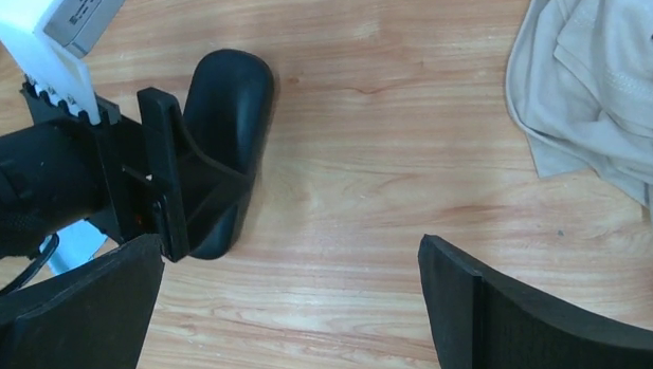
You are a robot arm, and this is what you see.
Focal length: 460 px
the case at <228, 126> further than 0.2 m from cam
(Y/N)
Y.

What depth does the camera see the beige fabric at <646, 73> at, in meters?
0.248 m.

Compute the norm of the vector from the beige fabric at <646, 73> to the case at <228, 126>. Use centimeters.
26.0 cm.

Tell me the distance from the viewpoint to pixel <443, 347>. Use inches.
4.9 in.

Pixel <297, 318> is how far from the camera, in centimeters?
34.9 cm.

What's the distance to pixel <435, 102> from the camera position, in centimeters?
31.8 cm.

